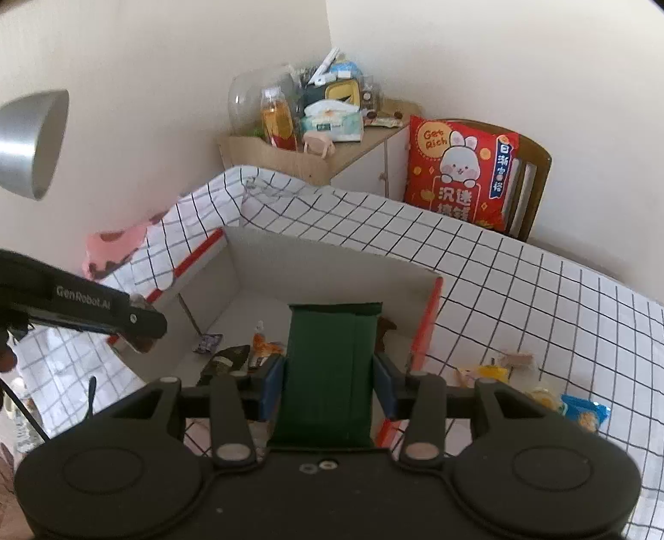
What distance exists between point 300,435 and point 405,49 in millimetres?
1147

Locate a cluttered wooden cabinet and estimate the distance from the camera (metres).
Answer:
[349,152], 0.736 metres

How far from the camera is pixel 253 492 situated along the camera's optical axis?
0.044m

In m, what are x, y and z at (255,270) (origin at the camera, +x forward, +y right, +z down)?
(0.412, -0.101, 0.001)

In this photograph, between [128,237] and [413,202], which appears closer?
[128,237]

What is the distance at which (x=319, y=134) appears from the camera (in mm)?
697

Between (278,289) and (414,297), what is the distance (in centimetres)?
18.1

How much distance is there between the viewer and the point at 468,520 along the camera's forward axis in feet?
0.117

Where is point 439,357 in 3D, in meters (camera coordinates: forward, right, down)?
(0.336, 0.121, 0.098)

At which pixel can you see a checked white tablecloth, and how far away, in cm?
[529,302], 37.6 cm

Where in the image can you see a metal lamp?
[31,143]

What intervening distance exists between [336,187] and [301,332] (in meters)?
0.588

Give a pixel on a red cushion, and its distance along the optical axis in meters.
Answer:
(461,173), 0.892 meters

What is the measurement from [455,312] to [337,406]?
0.307 meters

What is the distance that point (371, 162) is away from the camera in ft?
2.605

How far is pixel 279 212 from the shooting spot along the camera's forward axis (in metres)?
0.591

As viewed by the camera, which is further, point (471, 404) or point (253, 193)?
point (253, 193)

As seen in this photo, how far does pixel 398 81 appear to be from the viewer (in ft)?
3.186

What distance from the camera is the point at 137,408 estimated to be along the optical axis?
0.069 meters

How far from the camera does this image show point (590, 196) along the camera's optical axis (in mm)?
786

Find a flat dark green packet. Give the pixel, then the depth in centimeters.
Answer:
(332, 337), 13.4 centimeters

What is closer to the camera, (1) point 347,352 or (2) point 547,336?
(1) point 347,352
